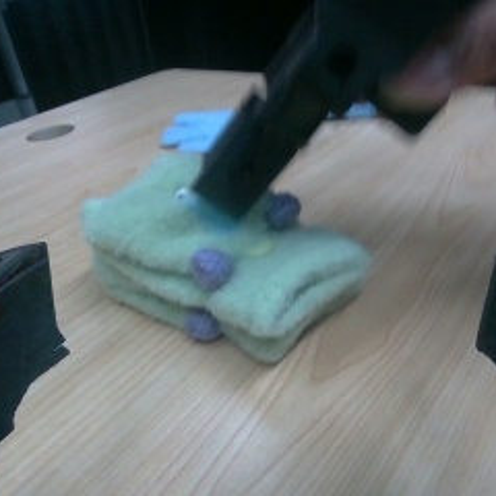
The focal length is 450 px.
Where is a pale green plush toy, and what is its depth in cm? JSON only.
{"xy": [242, 280], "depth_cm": 16.9}
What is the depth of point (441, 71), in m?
0.13
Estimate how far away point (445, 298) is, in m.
0.19
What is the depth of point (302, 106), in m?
0.13
